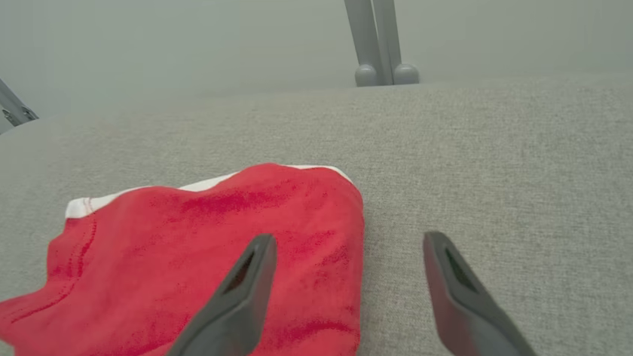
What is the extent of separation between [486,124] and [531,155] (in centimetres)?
4.4

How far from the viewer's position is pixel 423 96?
312 millimetres

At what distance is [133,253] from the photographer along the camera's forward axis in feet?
0.575

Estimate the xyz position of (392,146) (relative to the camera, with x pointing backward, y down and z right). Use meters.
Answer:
(-0.258, -0.021, 0.053)

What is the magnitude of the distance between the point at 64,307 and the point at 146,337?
46mm

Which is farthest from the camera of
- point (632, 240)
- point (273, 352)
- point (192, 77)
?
point (192, 77)

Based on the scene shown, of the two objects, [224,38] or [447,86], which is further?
[224,38]

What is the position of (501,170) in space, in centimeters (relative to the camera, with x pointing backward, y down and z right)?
(-21.4, -0.4, 10.9)

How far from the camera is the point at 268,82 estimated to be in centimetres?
74.8

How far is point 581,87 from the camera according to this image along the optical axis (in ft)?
0.868

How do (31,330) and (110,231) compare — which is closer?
(31,330)

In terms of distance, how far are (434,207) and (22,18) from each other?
1.032 metres

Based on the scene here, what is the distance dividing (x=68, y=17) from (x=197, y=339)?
955 millimetres

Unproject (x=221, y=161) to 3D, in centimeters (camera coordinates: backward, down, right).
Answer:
(-30.0, -1.3, -7.4)

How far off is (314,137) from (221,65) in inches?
20.95

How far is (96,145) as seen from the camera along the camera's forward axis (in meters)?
0.396

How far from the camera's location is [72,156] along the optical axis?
1.284ft

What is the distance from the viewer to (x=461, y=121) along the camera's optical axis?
0.864 feet

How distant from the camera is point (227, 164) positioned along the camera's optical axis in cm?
29.4

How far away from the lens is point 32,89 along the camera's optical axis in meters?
1.036

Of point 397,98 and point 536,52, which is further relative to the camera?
point 536,52

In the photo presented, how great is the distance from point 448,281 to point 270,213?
0.107 m

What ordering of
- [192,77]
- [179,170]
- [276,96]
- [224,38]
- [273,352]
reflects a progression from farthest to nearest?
[192,77] > [224,38] > [276,96] > [179,170] > [273,352]
